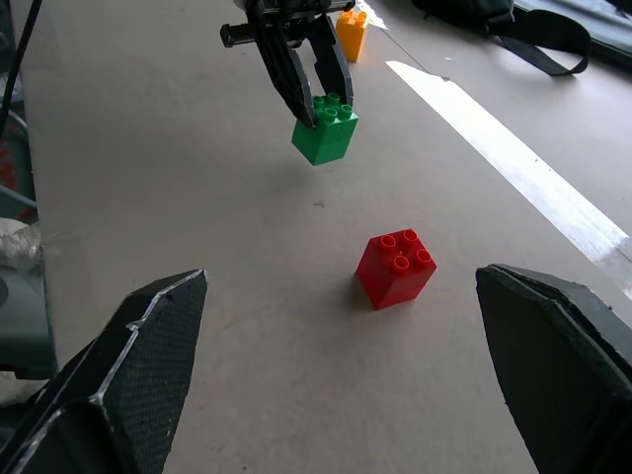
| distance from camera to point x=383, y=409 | 195 mm |
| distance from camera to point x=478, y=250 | 270 mm |
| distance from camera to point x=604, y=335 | 63 mm |
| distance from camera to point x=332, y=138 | 272 mm |
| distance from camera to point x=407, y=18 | 510 mm |
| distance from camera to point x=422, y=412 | 196 mm |
